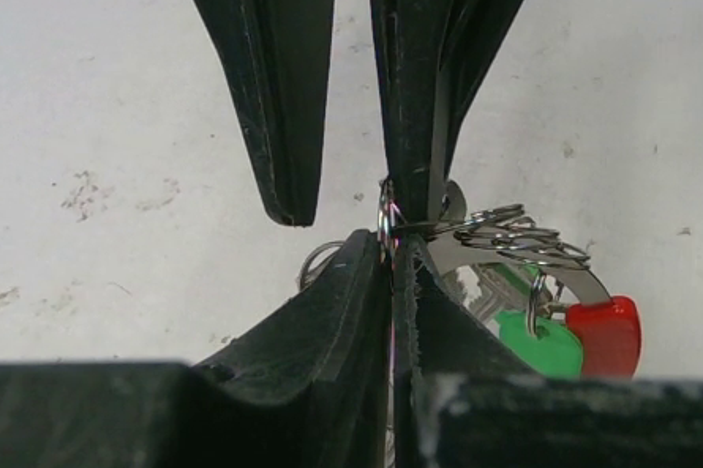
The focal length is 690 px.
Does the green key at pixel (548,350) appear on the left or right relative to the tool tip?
Right
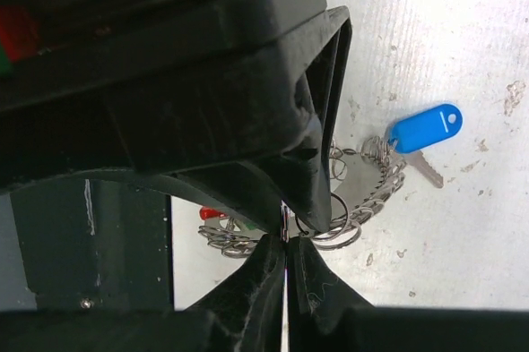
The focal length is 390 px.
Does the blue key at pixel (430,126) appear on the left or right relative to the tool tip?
Right
